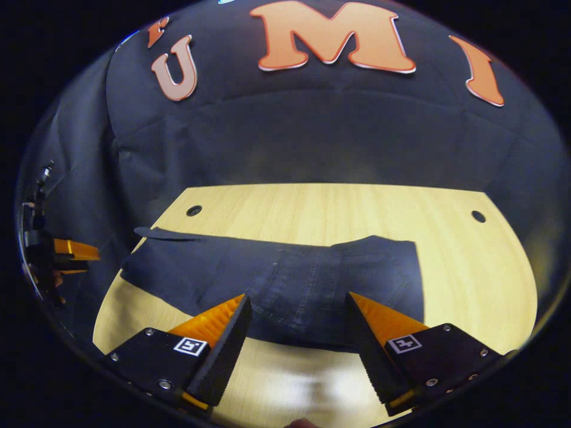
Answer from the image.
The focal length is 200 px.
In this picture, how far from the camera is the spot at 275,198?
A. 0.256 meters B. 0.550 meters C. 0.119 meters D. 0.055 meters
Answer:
B
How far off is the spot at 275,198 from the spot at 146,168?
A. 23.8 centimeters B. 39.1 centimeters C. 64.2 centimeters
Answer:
C
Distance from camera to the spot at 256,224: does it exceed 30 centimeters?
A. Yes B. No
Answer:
A
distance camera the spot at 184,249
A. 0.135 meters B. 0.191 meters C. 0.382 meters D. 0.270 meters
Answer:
C
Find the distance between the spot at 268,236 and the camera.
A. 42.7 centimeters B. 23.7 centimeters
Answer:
A
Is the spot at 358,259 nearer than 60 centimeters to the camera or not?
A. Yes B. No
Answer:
A
